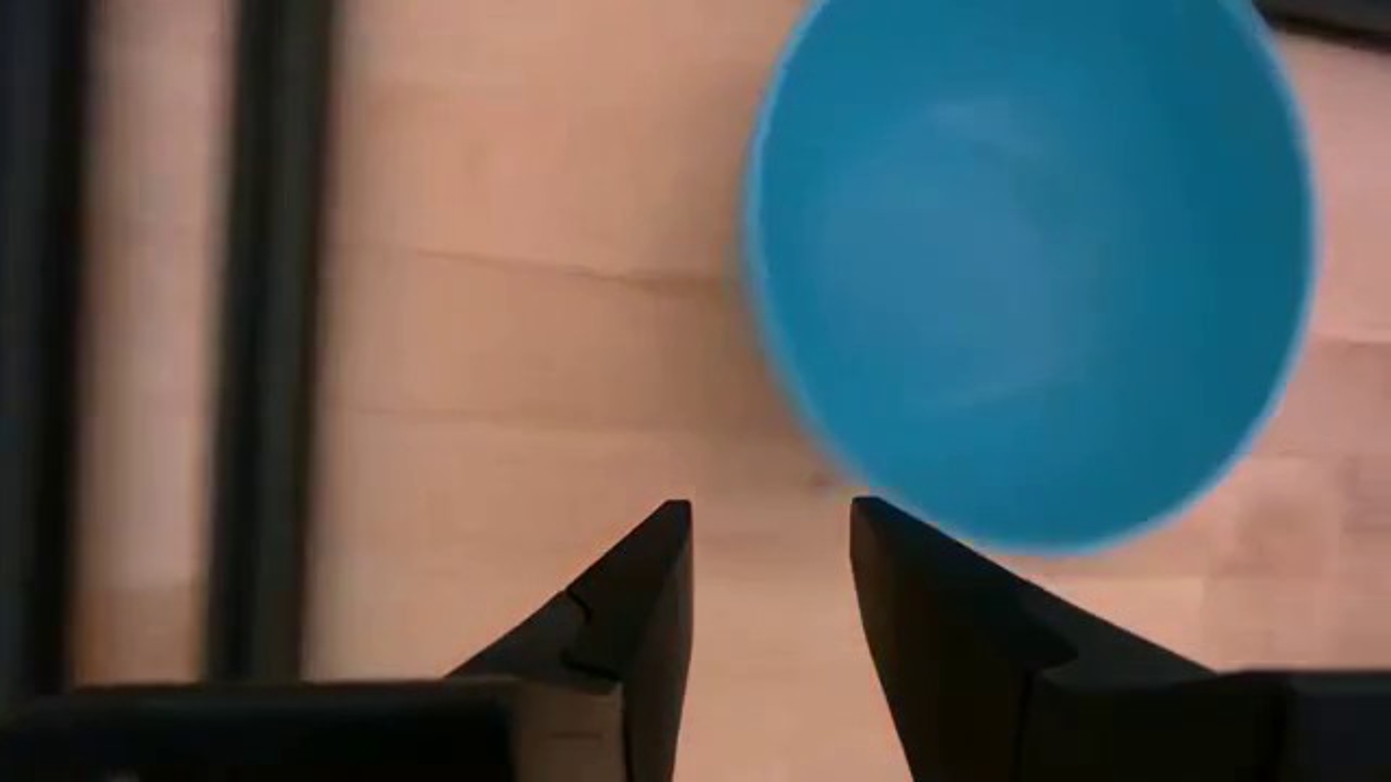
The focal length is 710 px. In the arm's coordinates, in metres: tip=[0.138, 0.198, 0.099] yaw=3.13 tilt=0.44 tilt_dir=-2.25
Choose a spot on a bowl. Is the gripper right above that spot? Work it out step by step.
Bowl: pixel (1031, 194)
Where the gripper would land: (639, 459)
Offset right in the image ≈ 0.127 m
Offset up in the image ≈ 0.084 m
Image right, in the arm's axes = (cos(yaw), sin(yaw)) = (cos(3.13), sin(3.13)) = (-1.000, 0.012)
Image up, in the arm's axes = (-sin(yaw), cos(yaw)) = (-0.012, -1.000)
Move = offset right × image right + offset up × image up = 0.127 × (-1.000, 0.012) + 0.084 × (-0.012, -1.000) = (-0.128, -0.082) m
New position = tip + move = (0.138, 0.198) + (-0.128, -0.082) = (0.010, 0.116) m
Length of the move = √((-0.128)² + (-0.082)²) = 0.152 m
Lined up (within 0.02 m)? 0.152 ≥ 0.02, so no
